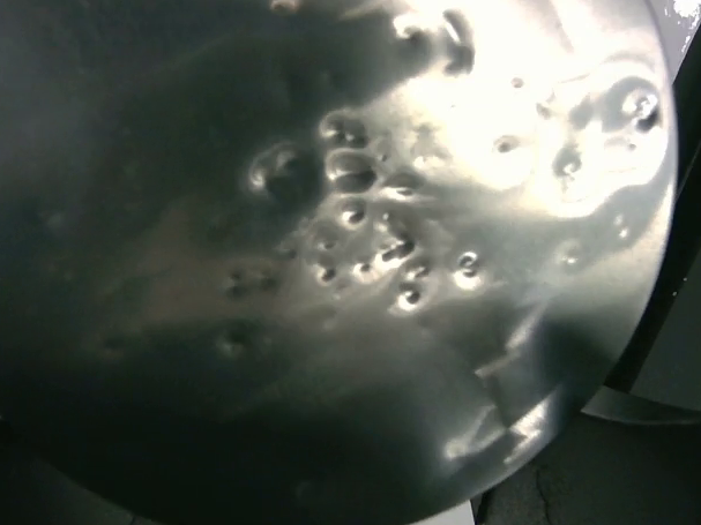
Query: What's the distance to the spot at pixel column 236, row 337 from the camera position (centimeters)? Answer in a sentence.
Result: The picture puts the spot at pixel column 236, row 337 at a depth of 4.7 cm.
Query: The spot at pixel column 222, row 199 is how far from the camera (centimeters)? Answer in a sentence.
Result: From the viewpoint of this photo, the spot at pixel column 222, row 199 is 4.4 cm away.
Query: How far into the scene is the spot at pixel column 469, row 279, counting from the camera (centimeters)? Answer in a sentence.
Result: In camera coordinates, the spot at pixel column 469, row 279 has a depth of 5.1 cm.
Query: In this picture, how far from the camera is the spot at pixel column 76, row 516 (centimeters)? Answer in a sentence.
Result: The spot at pixel column 76, row 516 lies at roughly 6.1 cm from the camera.
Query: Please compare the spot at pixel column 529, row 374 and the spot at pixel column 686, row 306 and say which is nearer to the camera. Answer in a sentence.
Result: From the camera's viewpoint, the closer of the spot at pixel column 529, row 374 and the spot at pixel column 686, row 306 is the spot at pixel column 529, row 374.
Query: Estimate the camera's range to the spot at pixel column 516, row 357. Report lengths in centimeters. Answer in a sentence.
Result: From the lens, the spot at pixel column 516, row 357 is about 5.5 cm away.
